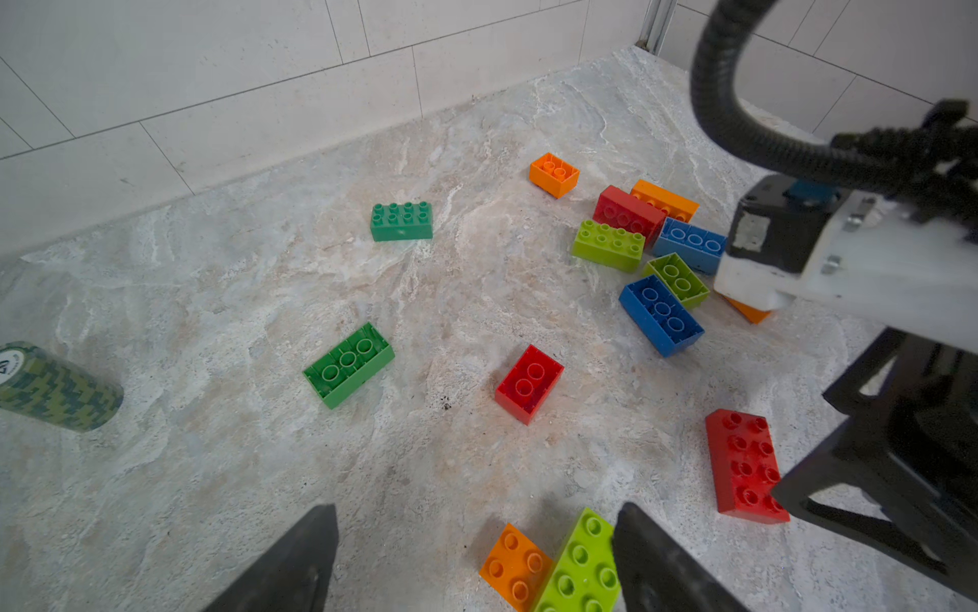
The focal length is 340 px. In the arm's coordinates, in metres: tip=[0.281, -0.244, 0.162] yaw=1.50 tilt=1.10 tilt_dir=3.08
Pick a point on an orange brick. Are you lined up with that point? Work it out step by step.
Orange brick: pixel (512, 565)
Where the gripper would land if lowered vertically: (480, 554)
Gap right in the picture ≈ 0.019 m
Gap up in the picture ≈ -0.007 m
Picture right, in the arm's axes = (cos(yaw), sin(yaw)) = (cos(1.50), sin(1.50)) = (0.071, 0.997)
Picture up, in the arm's axes = (-sin(yaw), cos(yaw)) = (-0.997, 0.071)
Move = gap right × picture right + gap up × picture up = 0.019 × (0.071, 0.997) + (-0.007) × (-0.997, 0.071) = (0.008, 0.018) m
Goal = tip + move = (0.281, -0.244) + (0.008, 0.018) = (0.289, -0.226) m
Distance to move = √(0.008² + 0.018²) = 0.01970 m
Lined up (within 0.02 m)? 0.01970 < 0.02, so yes
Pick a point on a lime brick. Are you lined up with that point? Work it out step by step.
Lime brick: pixel (578, 566)
Where the gripper would land if lowered vertically: (480, 554)
Gap right in the picture ≈ 0.053 m
Gap up in the picture ≈ -0.008 m
Picture right, in the arm's axes = (cos(yaw), sin(yaw)) = (cos(1.50), sin(1.50)) = (0.071, 0.997)
Picture up, in the arm's axes = (-sin(yaw), cos(yaw)) = (-0.997, 0.071)
Move = gap right × picture right + gap up × picture up = 0.053 × (0.071, 0.997) + (-0.008) × (-0.997, 0.071) = (0.012, 0.052) m
Goal = tip + move = (0.281, -0.244) + (0.012, 0.052) = (0.293, -0.192) m
Distance to move = √(0.012² + 0.052²) = 0.053 m
Lined up (within 0.02 m)? 0.053 ≥ 0.02, so no
